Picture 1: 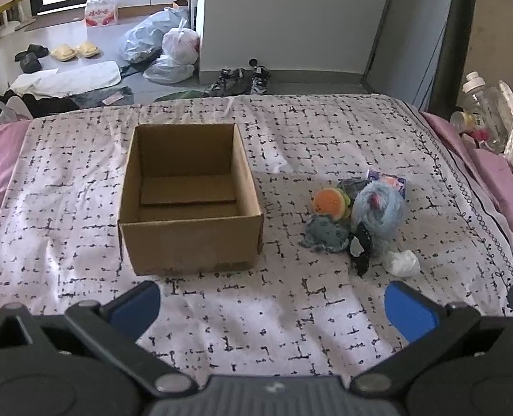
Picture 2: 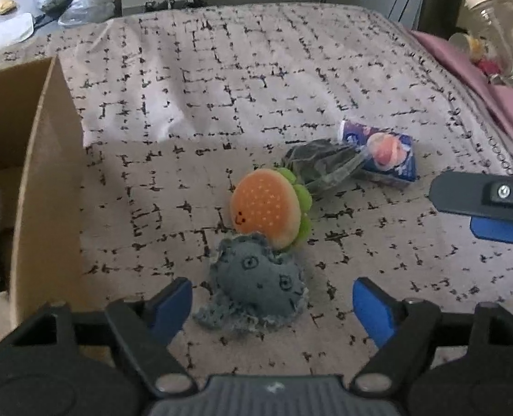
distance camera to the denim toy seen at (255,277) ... 202 millimetres
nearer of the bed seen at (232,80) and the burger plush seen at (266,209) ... the burger plush
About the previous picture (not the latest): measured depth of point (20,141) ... 568 millimetres
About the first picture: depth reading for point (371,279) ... 438 millimetres
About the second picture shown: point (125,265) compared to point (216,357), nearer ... point (216,357)
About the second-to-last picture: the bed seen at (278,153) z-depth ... 609 millimetres
